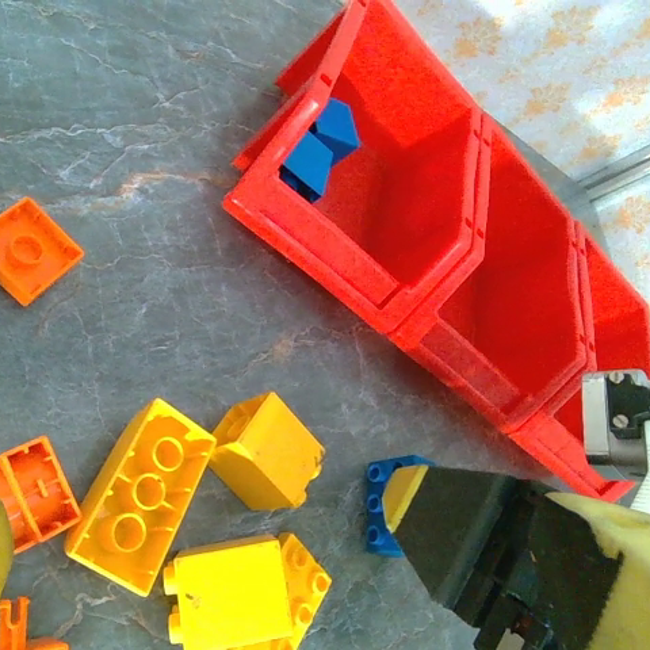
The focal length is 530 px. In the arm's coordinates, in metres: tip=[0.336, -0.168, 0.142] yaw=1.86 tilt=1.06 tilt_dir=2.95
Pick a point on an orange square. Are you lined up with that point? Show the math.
Orange square: at (20, 247)
Going straight down, the gripper lands at: (53, 546)
Gap right in the picture ≈ -0.027 m
Gap up in the picture ≈ 0.109 m
Picture right, in the arm's axes = (cos(yaw), sin(yaw)) = (cos(1.86), sin(1.86)) = (-0.285, 0.958)
Picture up, in the arm's axes = (-sin(yaw), cos(yaw)) = (-0.958, -0.285)
Move = gap right × picture right + gap up × picture up = -0.027 × (-0.285, 0.958) + 0.109 × (-0.958, -0.285) = (-0.097, -0.057) m
Target = tip + move = (0.336, -0.168) + (-0.097, -0.057) = (0.239, -0.225) m
Length of the move = √((-0.097)² + (-0.057)²) = 0.113 m
Lined up (within 0.02 m)? 0.113 ≥ 0.02, so no
